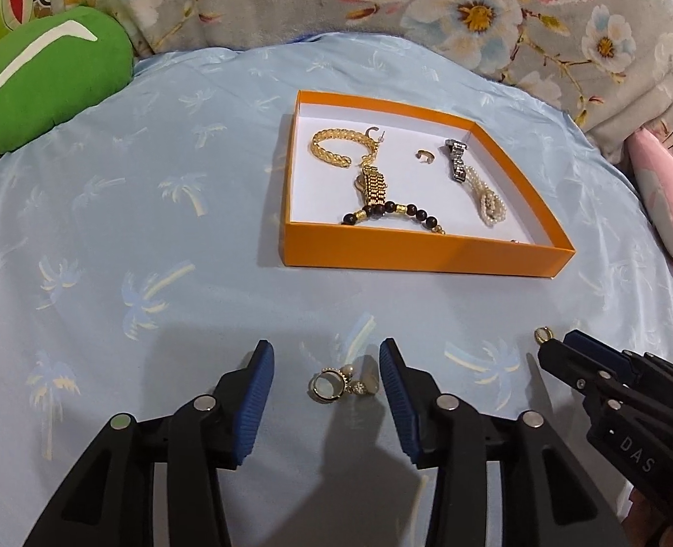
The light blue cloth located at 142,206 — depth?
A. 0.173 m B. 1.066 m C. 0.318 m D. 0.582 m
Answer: A.
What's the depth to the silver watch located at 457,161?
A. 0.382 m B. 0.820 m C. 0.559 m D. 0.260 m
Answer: D.
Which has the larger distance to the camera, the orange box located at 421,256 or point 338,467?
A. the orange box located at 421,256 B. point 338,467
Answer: A.
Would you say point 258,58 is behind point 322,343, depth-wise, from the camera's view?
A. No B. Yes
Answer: B.
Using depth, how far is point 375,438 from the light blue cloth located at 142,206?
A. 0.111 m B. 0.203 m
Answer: B.
